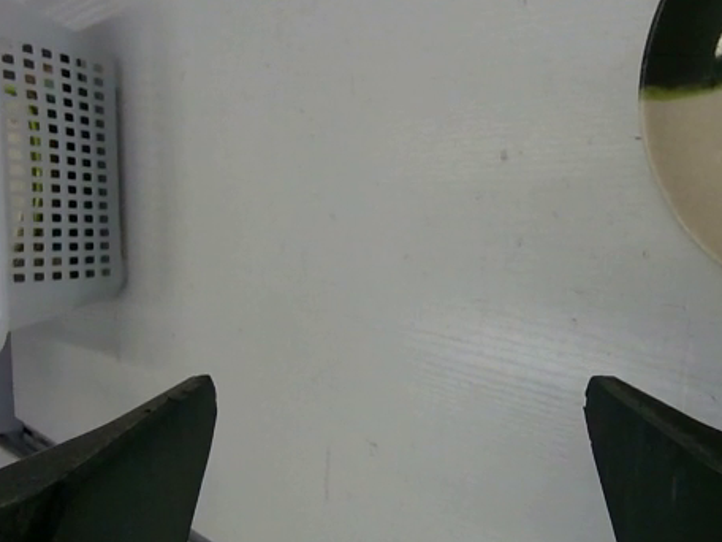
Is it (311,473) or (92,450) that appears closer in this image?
(92,450)

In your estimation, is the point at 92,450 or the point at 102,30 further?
the point at 102,30

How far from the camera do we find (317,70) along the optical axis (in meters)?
0.354

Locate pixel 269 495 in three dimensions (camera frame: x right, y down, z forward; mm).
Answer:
(-59, 145, 401)

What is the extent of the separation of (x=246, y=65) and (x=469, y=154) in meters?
0.183

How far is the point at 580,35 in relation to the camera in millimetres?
246

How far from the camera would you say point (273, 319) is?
0.391 meters

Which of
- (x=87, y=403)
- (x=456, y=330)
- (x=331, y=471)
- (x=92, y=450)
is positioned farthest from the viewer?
(x=87, y=403)

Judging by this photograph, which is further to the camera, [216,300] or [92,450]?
[216,300]

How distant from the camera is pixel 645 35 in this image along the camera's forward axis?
0.747 feet

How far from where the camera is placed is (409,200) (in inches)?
12.22

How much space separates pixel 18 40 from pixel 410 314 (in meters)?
0.330

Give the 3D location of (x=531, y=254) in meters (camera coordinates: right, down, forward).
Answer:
(0.073, -0.007, 0.264)

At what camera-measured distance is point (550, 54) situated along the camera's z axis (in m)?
0.255

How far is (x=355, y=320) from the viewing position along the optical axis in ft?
1.115

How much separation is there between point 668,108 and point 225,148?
11.12 inches

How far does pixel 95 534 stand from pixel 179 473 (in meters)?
0.034

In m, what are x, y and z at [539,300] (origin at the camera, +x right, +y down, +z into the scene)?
(0.076, 0.013, 0.262)

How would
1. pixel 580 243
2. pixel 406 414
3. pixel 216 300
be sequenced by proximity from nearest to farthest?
1. pixel 580 243
2. pixel 406 414
3. pixel 216 300

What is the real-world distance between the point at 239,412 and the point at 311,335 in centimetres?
9.5

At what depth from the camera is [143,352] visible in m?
0.510

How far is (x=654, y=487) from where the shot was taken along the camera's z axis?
104 millimetres

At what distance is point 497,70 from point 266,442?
265 millimetres
